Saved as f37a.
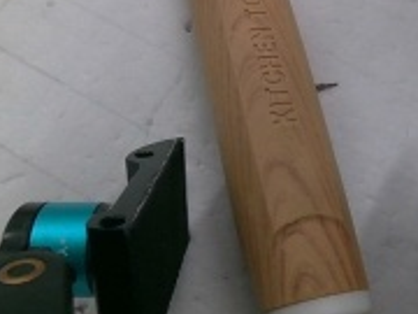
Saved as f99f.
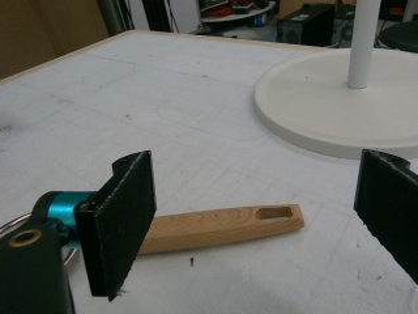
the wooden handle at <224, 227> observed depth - 0.165 m
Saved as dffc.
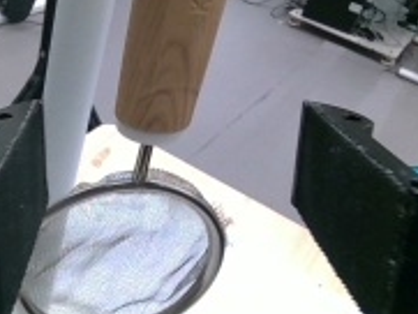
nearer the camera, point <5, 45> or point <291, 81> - point <5, 45>
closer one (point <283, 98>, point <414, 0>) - point <283, 98>
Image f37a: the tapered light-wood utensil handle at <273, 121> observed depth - 0.094 m
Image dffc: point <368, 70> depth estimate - 2.882 m
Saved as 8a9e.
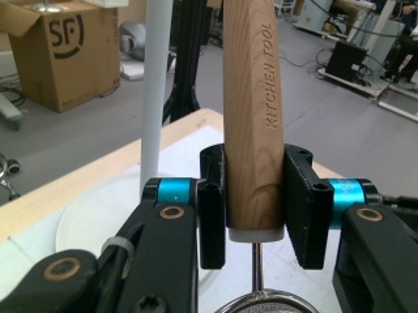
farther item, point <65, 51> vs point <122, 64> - point <122, 64>
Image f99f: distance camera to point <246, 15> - 2.632 m
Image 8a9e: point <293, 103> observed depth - 2.339 m
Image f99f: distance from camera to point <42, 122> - 0.353 m
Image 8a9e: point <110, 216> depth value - 0.381 m
